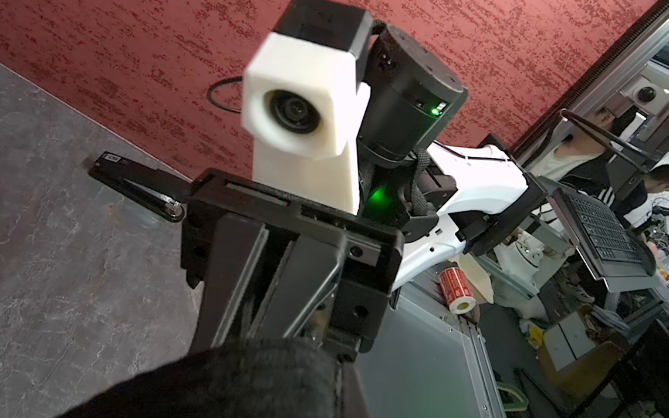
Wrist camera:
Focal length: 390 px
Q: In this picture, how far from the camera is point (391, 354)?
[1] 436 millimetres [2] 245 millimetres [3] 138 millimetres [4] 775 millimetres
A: [4] 775 millimetres
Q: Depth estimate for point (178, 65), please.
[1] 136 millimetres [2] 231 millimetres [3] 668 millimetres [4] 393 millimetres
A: [3] 668 millimetres
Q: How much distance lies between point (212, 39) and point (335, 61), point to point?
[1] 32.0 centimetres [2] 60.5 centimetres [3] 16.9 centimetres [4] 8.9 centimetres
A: [2] 60.5 centimetres
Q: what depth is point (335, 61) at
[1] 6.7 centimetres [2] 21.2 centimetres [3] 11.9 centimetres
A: [3] 11.9 centimetres
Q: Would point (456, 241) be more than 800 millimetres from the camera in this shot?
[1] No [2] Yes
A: [1] No
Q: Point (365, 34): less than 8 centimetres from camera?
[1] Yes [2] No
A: [2] No
